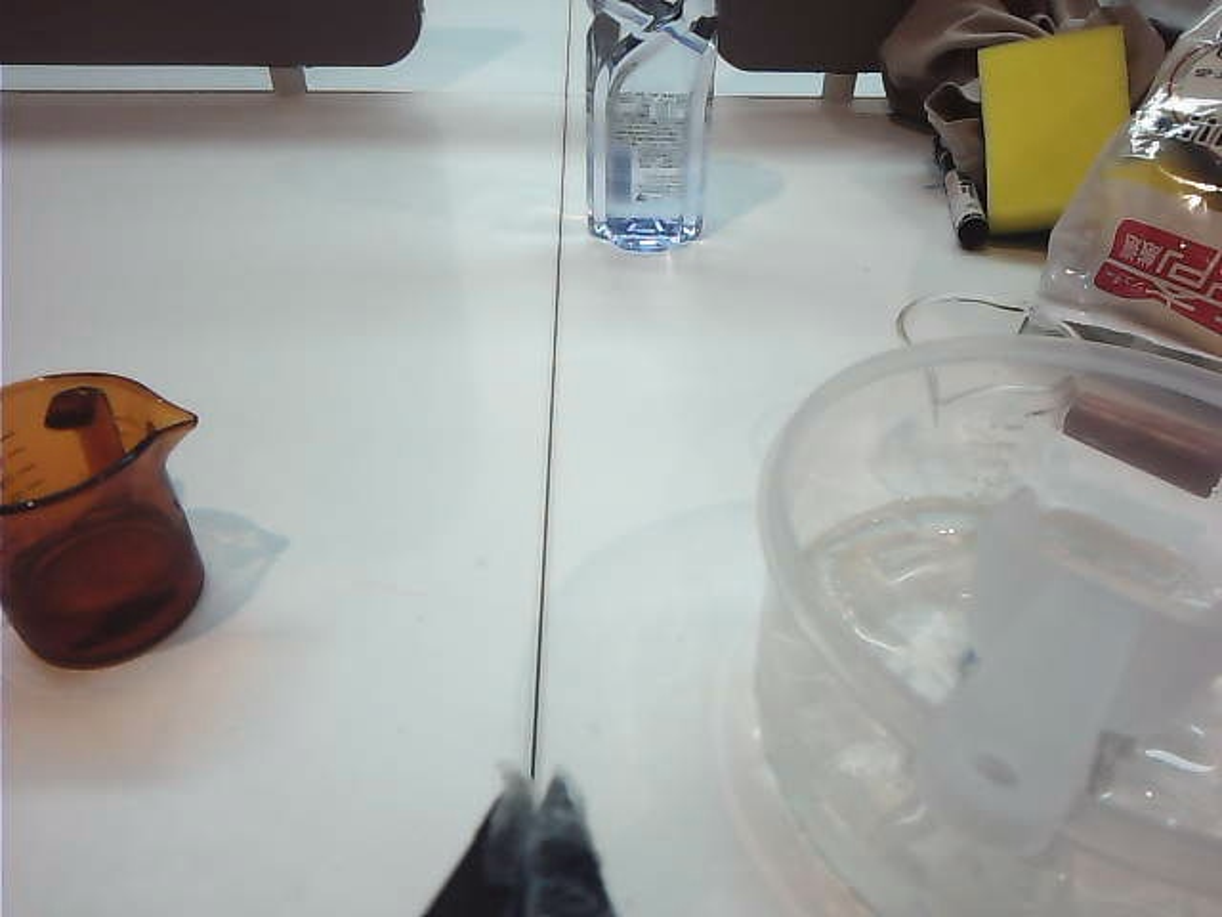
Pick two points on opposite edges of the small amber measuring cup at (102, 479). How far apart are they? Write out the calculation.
Physical size ≈ 8.0 cm
Opposite edges: (102, 375), (102, 665)
Apparent size = 665 - 375 = 290 px
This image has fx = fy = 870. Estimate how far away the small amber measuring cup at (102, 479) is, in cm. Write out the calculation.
Depth = focal length · physical size / apparent size = 870 · 8.0 / 290 = 24.0 cm
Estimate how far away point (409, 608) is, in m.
0.26
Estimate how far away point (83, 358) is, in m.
0.36
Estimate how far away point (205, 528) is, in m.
0.28
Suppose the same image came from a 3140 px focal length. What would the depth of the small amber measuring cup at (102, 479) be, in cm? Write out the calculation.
Depth = focal length · physical size / apparent size = 3140 · 8.0 / 290 = 86.6 cm
